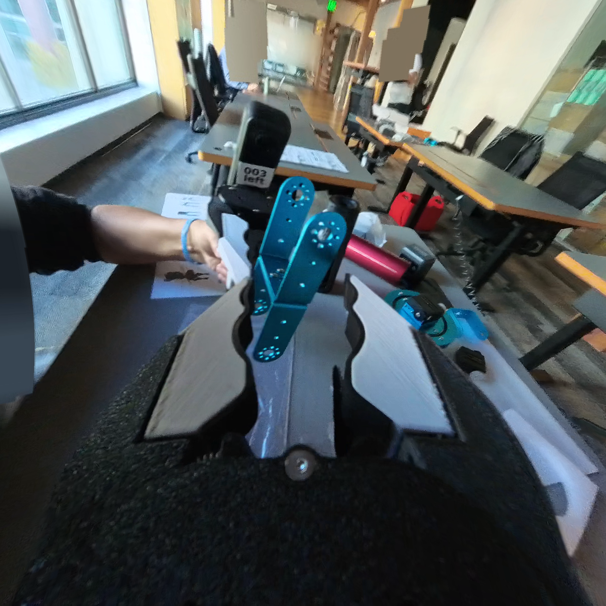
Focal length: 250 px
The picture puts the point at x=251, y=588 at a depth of 0.04 m.
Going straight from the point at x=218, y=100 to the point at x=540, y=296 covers 4.01 m.
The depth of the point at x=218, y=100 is 3.08 m.
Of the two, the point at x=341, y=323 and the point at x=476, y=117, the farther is the point at x=476, y=117.
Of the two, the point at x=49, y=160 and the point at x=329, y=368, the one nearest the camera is the point at x=329, y=368.
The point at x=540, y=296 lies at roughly 2.20 m from the camera.
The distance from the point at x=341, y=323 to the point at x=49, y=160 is 2.69 m.
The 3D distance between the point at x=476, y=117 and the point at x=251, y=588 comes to 6.60 m.
